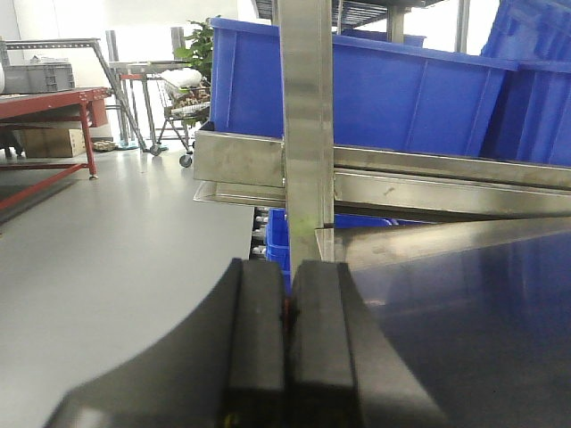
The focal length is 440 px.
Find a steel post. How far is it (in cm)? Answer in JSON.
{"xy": [308, 125], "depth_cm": 54.2}
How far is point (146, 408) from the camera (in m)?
0.06
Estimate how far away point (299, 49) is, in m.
0.52
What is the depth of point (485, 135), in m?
0.74
